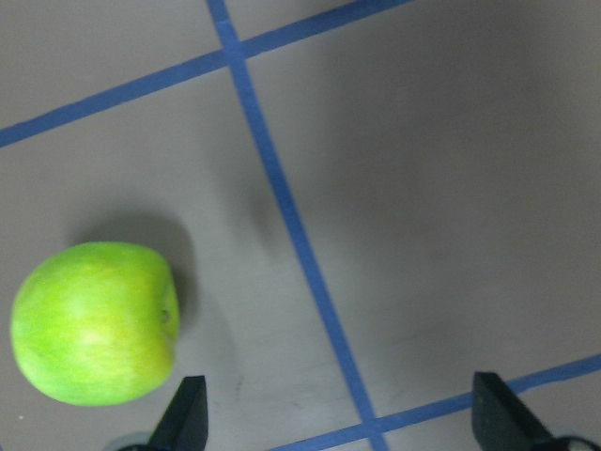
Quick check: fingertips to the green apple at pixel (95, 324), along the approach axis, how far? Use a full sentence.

The remaining forward travel before the fingers are even with the green apple at pixel (95, 324) is 4.0 centimeters.

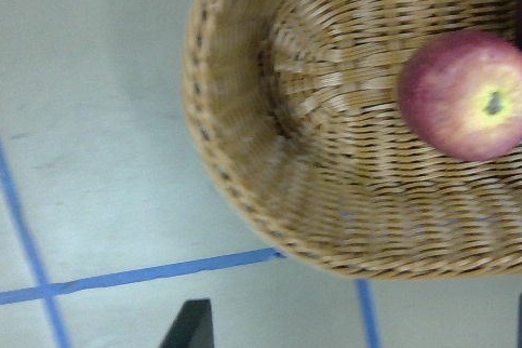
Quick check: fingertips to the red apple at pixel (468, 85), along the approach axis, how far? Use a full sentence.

The remaining forward travel before the fingers are even with the red apple at pixel (468, 85) is 11.9 centimeters.

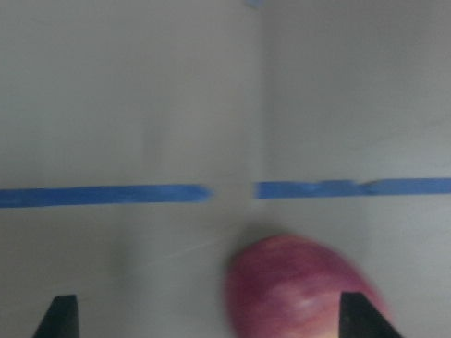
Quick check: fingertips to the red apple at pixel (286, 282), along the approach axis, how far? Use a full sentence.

The remaining forward travel before the fingers are even with the red apple at pixel (286, 282) is 3.8 centimeters.

